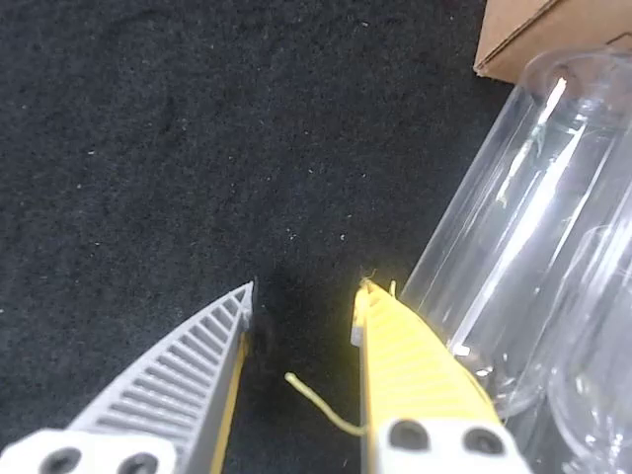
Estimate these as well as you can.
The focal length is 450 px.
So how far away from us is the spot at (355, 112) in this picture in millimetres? It's roughly 157 millimeters from the lens.
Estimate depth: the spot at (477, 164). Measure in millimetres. Roughly 159 millimeters from the viewpoint.
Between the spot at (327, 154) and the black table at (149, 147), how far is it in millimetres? Roughly 59 millimeters in a straight line.
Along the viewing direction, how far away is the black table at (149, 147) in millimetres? 149 millimeters from the camera.
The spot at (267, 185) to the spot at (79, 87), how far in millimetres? It comes to 69 millimeters.
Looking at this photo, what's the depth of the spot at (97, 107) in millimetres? 148 millimeters from the camera.
